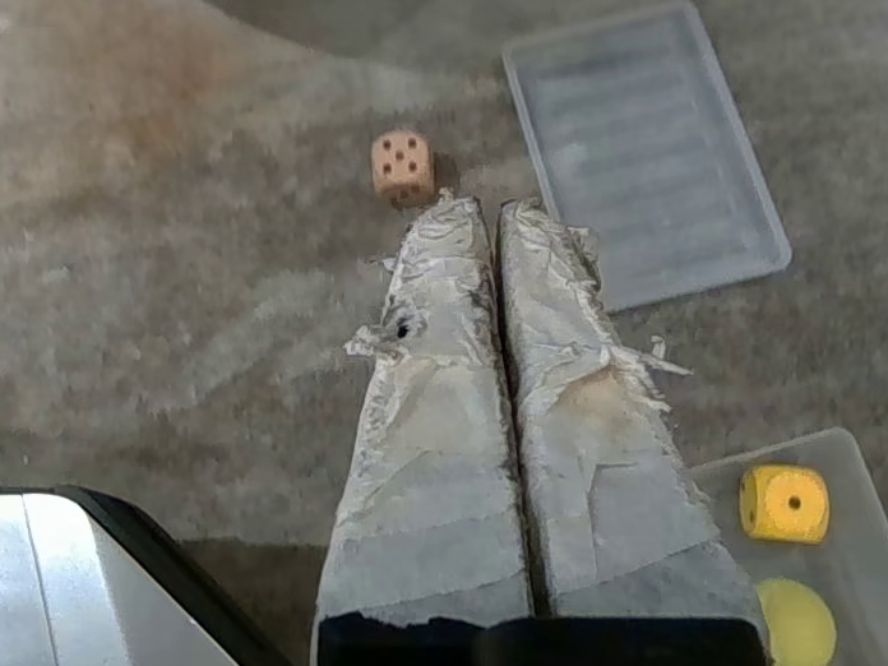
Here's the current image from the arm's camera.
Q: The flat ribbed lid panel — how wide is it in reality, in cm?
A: 18.9 cm.
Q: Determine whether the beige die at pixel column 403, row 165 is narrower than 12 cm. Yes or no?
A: Yes.
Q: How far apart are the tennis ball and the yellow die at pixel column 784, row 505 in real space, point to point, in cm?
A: 8.2 cm.
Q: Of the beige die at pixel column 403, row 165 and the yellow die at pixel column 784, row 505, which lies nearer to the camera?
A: The yellow die.
